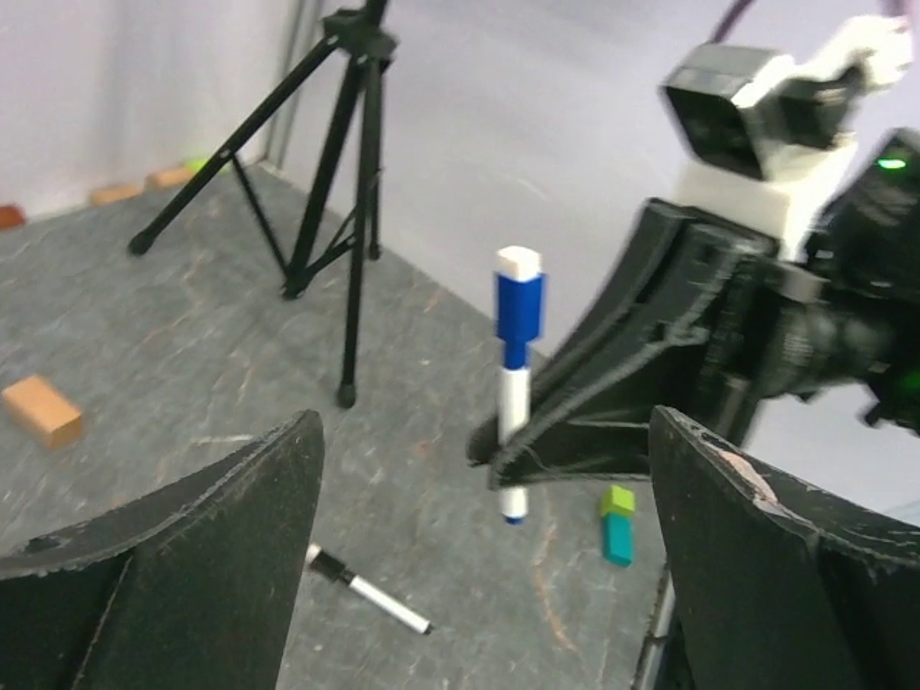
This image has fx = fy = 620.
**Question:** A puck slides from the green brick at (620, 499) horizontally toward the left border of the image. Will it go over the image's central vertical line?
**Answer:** yes

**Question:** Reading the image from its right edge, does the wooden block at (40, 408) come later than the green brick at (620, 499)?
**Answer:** yes

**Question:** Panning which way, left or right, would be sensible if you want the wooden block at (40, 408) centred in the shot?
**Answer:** left

